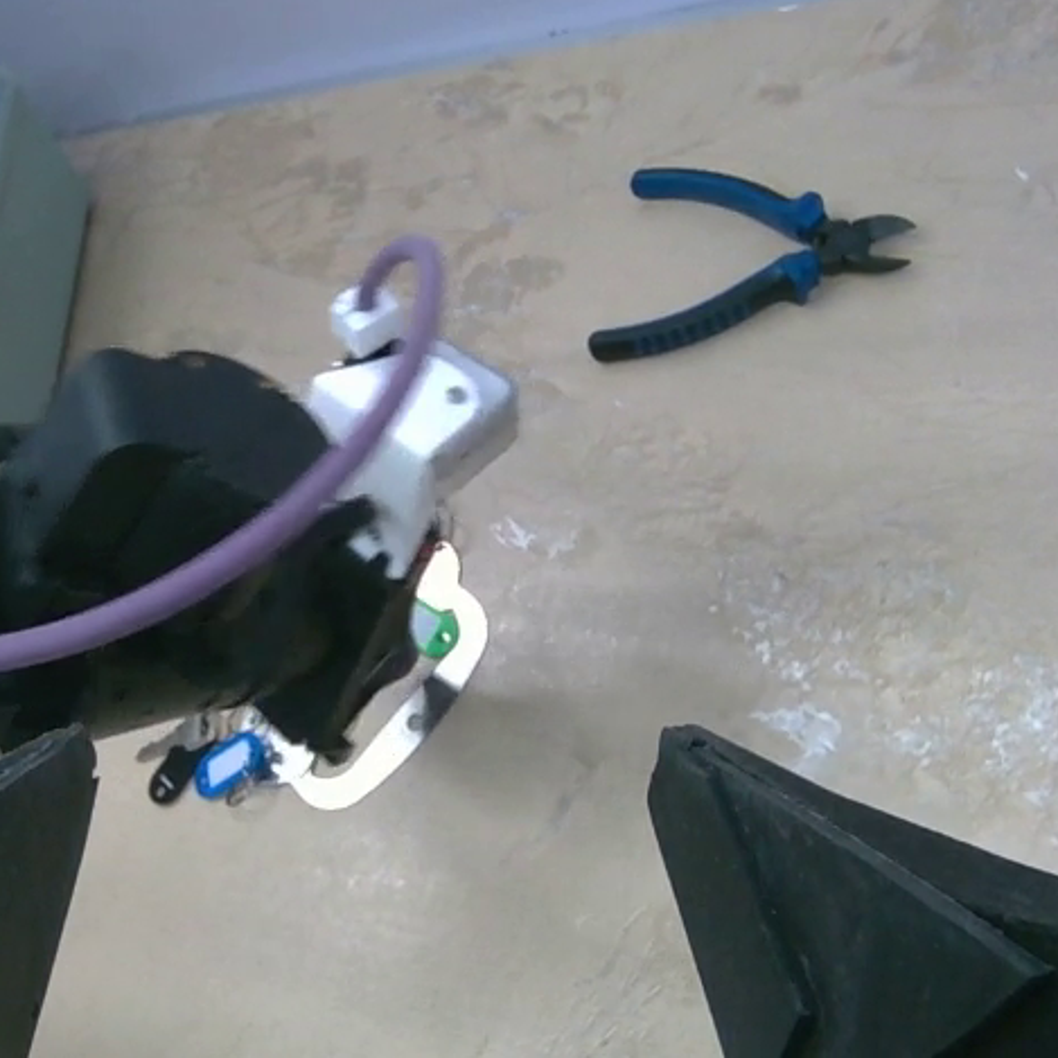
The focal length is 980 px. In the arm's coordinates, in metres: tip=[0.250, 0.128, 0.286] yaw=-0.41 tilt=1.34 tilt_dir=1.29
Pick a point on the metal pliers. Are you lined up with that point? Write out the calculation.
Metal pliers: at (833, 240)
Going straight down, the gripper lands at: (719, 994)
Error right in the picture ≈ 0.117 m
Error up in the picture ≈ 0.313 m
Picture right, in the arm's axes = (cos(yaw), sin(yaw)) = (cos(-0.41), sin(-0.41)) = (0.917, -0.399)
Picture up, in the arm's axes = (-sin(yaw), cos(yaw)) = (0.399, 0.917)
Move = error right * picture right + error up * picture up = 0.117 * (0.917, -0.399) + 0.313 * (0.399, 0.917) = (0.232, 0.240) m
Target = tip + move = (0.250, 0.128) + (0.232, 0.240) = (0.482, 0.368) m
Length of the move = sqrt(0.232^2 + 0.240^2) = 0.334 m
Lined up (within 0.02 m)? 0.334 >= 0.02, so no
